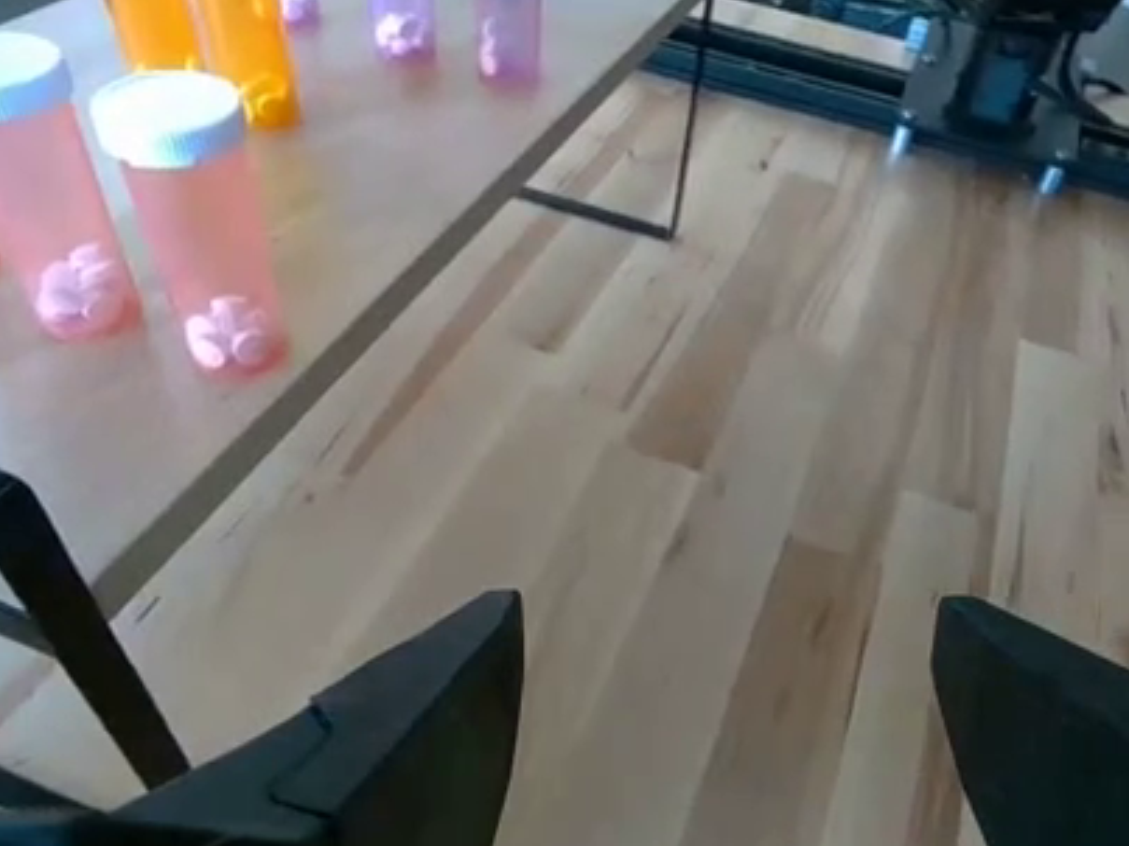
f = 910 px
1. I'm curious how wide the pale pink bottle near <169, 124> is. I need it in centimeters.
Approx. 2.5 cm
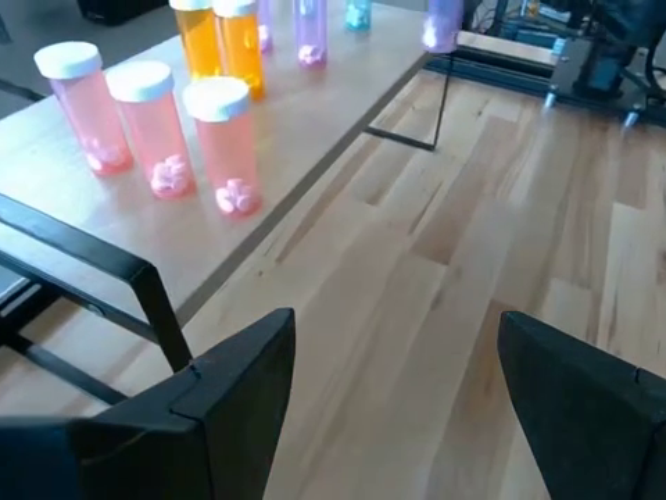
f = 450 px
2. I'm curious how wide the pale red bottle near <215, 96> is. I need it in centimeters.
Approx. 2.3 cm
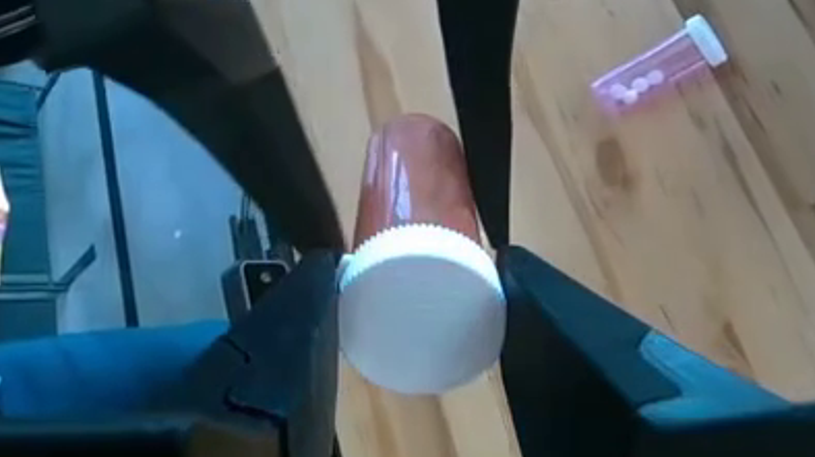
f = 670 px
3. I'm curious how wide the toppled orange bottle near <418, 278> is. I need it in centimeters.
Approx. 2.0 cm
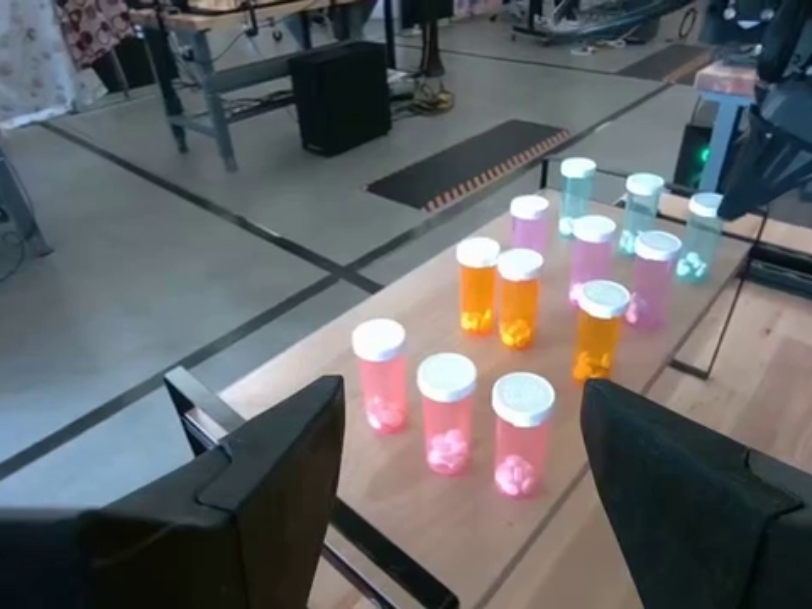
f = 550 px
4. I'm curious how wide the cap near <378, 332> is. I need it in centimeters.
Approx. 2.5 cm
